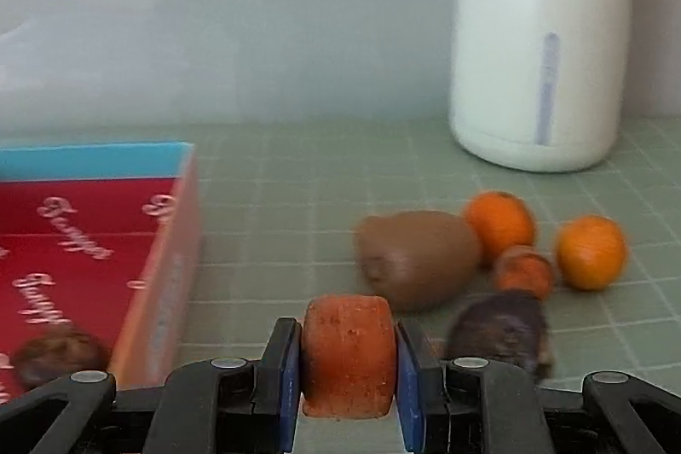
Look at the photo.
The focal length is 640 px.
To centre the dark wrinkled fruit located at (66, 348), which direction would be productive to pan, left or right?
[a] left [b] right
a
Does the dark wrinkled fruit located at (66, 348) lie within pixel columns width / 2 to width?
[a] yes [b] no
b
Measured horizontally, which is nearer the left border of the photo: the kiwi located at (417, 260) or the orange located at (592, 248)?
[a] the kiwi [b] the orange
a
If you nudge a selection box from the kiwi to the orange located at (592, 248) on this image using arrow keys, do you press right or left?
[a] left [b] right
b
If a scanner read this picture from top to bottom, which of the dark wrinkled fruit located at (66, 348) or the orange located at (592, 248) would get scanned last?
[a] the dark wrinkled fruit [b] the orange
a
